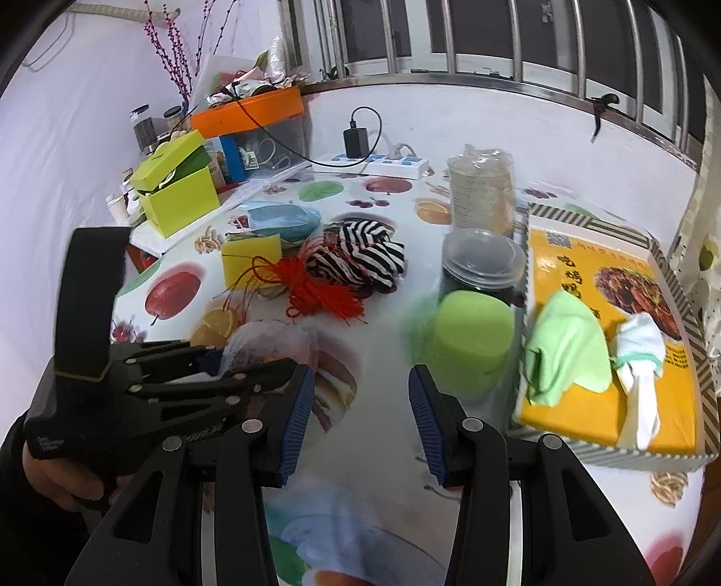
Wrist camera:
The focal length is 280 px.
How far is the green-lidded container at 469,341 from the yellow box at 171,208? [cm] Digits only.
56.3

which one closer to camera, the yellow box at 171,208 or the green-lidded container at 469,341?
green-lidded container

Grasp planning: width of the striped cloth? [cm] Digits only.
7.8

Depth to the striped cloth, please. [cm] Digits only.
24.2

